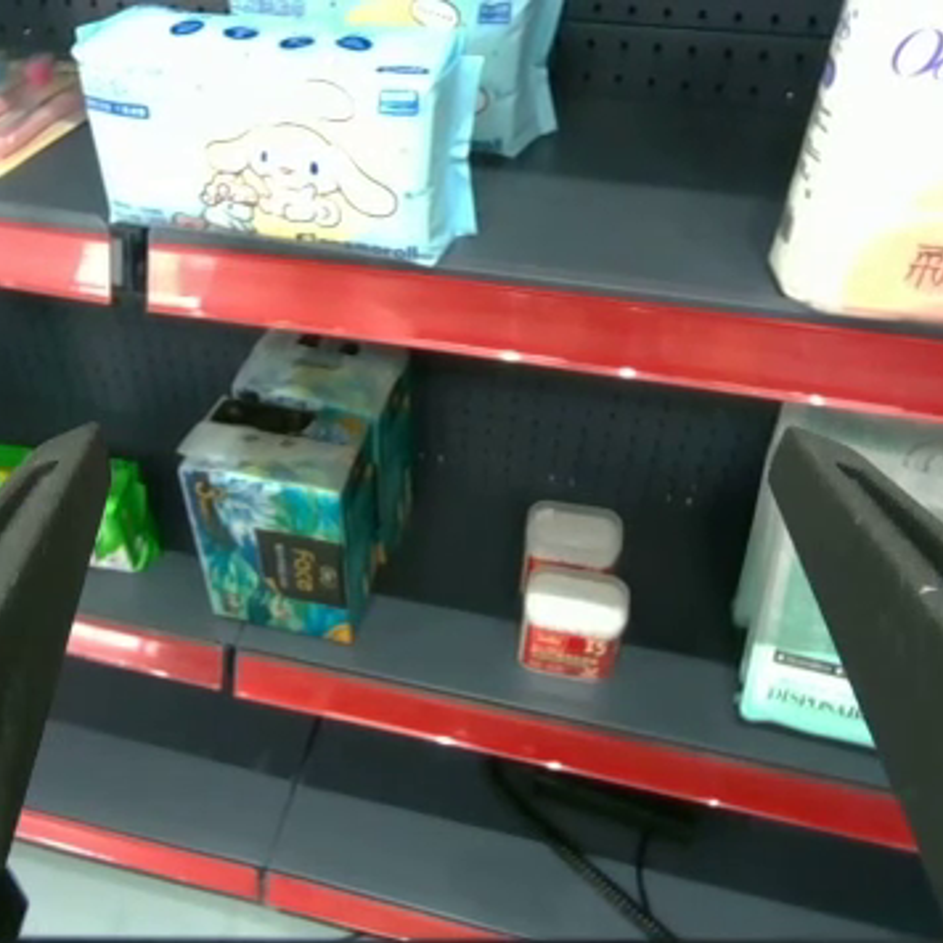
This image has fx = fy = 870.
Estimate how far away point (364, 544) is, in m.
0.74
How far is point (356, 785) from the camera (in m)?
1.03
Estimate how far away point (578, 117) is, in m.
0.63
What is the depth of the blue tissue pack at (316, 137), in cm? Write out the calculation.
Actual size ~ 20.5 cm
Edges: (90, 119), (468, 149)
Apparent size = sqrt((468 - 90)**2 + (149 - 119)**2) = 379 px
Depth = focal length * actual size / apparent size = 870 * 20.5 / 379 = 47.1 cm
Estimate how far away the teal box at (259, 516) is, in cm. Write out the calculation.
Actual size ~ 15.1 cm
Edges: (189, 507), (373, 532)
Apparent size = sqrt((373 - 189)**2 + (532 - 507)**2) = 186 px
Depth = focal length * actual size / apparent size = 870 * 15.1 / 186 = 70.6 cm
